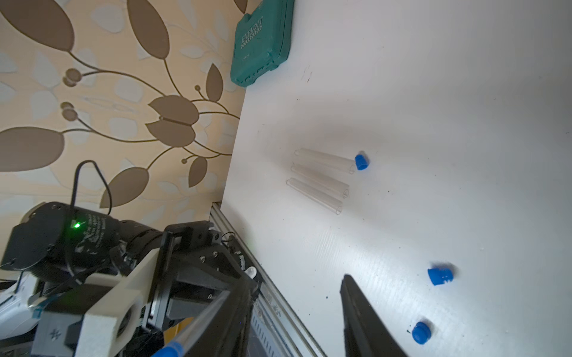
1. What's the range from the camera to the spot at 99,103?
Around 52.4 cm.
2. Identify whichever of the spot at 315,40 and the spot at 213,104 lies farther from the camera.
The spot at 213,104, it's more distant.
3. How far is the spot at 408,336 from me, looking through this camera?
About 24.4 cm from the camera.
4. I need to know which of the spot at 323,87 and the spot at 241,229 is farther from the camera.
Looks like the spot at 241,229.
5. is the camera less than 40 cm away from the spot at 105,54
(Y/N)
N
